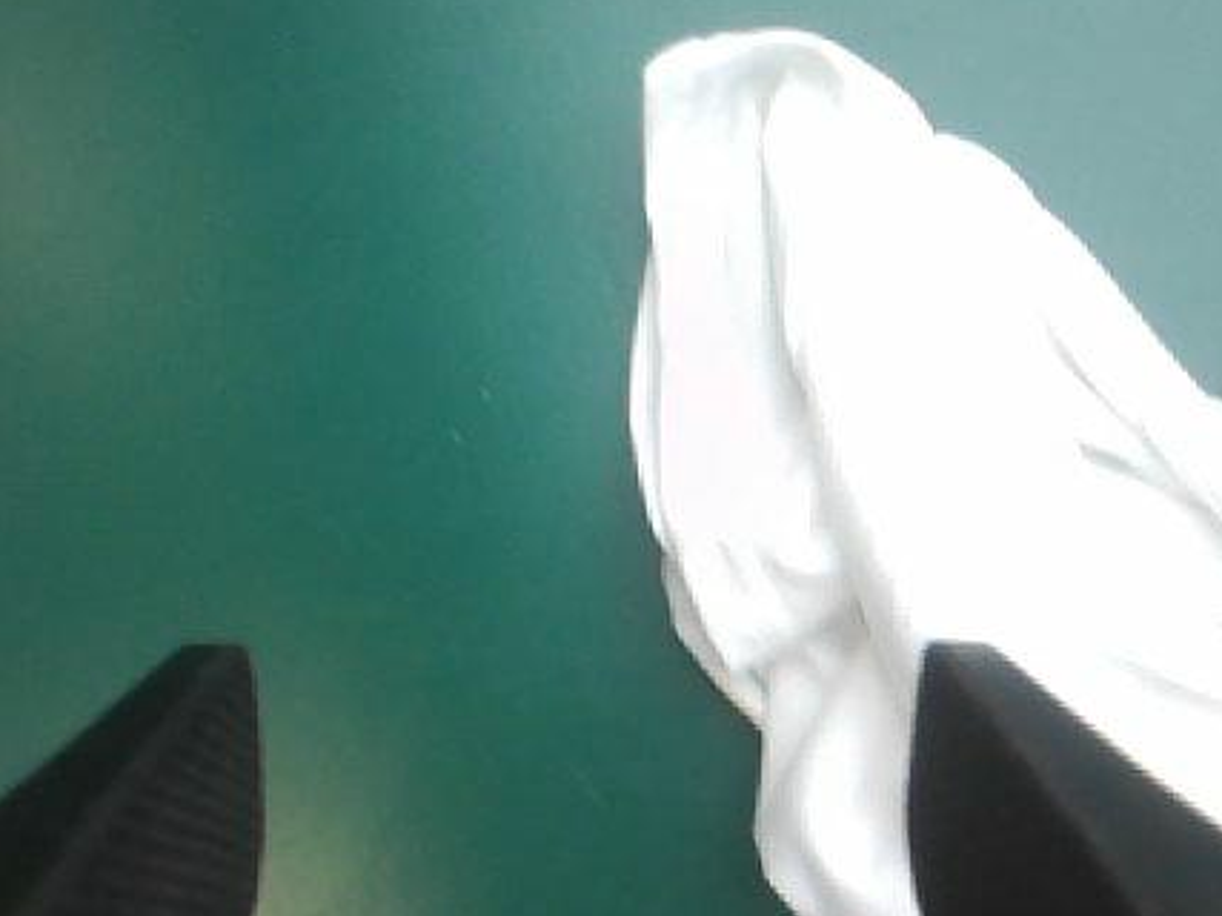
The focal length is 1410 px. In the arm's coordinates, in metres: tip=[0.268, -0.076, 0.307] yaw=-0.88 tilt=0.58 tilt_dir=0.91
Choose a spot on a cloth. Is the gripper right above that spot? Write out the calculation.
Cloth: at (914, 427)
Going straight down, the gripper lands at: (724, 690)
Offset right in the picture ≈ 0.048 m
Offset up in the picture ≈ 0.060 m
Picture right, in the arm's axes = (cos(yaw), sin(yaw)) = (cos(-0.88), sin(-0.88)) = (0.637, -0.771)
Picture up, in the arm's axes = (-sin(yaw), cos(yaw)) = (0.771, 0.637)
Move = offset right × picture right + offset up × picture up = 0.048 × (0.637, -0.771) + 0.060 × (0.771, 0.637) = (0.077, 0.001) m
New position = tip + move = (0.268, -0.076) + (0.077, 0.001) = (0.345, -0.075) m
Length of the move = √(0.077² + 0.001²) = 0.077 m
Lined up (within 0.02 m)? 0.077 ≥ 0.02, so no
